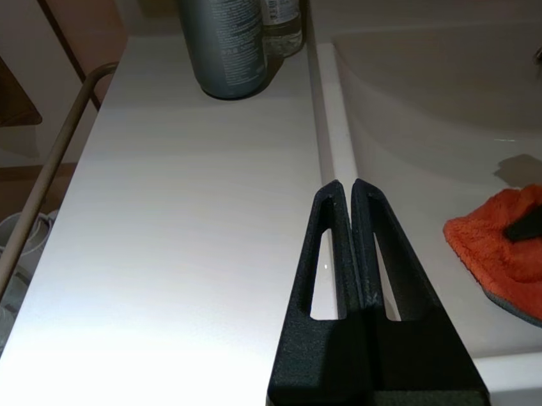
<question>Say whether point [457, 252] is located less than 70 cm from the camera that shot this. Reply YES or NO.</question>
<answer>YES.</answer>
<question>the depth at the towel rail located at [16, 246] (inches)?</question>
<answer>I'd say 15.2 in.</answer>
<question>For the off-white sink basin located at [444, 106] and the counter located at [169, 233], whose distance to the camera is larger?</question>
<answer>The off-white sink basin.</answer>
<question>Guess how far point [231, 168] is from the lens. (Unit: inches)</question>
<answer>Looks like 14.9 in.</answer>
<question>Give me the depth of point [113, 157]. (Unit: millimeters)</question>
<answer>Its depth is about 400 mm.</answer>
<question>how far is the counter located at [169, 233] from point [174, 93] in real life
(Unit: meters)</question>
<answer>Somewhere around 0.188 m.</answer>
